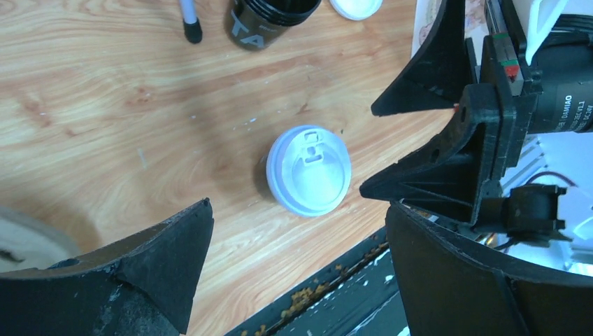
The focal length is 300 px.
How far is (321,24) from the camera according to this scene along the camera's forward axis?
43.9cm

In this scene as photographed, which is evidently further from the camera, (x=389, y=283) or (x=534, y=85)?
(x=389, y=283)

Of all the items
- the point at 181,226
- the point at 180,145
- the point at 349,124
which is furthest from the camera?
the point at 349,124

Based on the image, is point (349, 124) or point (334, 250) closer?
point (334, 250)

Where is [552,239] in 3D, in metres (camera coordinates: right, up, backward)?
(0.361, -0.099, -0.431)

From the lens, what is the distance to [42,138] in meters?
0.276

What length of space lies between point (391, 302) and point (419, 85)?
327 millimetres

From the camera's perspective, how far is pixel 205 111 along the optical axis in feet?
1.144

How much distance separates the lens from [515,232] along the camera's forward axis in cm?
46.2

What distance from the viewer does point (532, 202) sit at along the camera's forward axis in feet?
1.439

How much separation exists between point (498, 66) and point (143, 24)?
343 mm

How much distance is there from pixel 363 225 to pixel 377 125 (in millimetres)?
154

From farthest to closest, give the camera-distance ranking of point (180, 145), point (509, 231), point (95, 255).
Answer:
point (509, 231) → point (180, 145) → point (95, 255)

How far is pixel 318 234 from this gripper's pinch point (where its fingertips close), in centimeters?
26.1

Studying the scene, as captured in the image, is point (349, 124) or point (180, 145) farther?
point (349, 124)

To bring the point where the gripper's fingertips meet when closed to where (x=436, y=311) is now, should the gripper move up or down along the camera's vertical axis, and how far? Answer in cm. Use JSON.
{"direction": "down", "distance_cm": 2.6}

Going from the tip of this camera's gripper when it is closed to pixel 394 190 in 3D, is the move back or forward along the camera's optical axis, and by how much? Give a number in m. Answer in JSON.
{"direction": "forward", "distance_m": 0.066}

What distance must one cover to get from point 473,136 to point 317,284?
319 mm

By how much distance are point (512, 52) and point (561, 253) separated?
0.740 meters

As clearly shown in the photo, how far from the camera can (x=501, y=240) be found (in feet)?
1.888

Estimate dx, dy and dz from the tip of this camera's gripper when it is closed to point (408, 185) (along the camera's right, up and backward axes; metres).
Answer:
(0.074, 0.007, -0.056)

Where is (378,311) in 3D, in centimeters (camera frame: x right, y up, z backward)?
(11.0, -20.0, -42.9)

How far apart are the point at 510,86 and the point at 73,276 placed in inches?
6.94

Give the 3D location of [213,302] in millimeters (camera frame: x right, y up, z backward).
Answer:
(-97, -145, -331)

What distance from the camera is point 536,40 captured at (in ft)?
0.471

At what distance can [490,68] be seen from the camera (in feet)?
0.470

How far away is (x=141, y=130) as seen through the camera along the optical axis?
0.316 m
